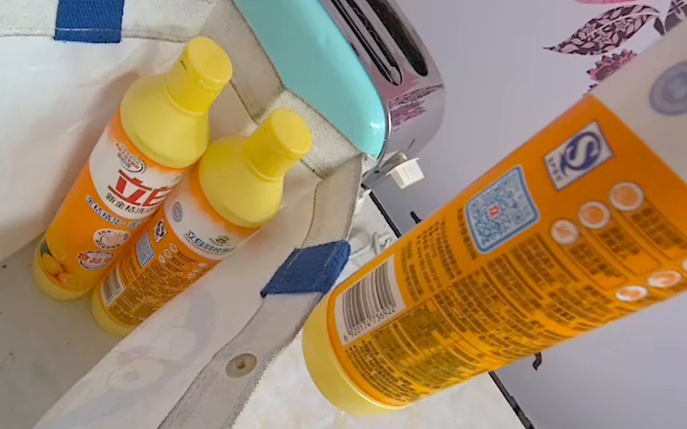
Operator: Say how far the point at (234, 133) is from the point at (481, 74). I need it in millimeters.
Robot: Roughly 525 mm
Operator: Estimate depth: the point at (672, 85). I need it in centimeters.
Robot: Roughly 13.9 cm
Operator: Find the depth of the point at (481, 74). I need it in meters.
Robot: Roughly 0.782 m
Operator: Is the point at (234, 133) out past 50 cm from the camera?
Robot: No
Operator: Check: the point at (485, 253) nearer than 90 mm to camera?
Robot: No
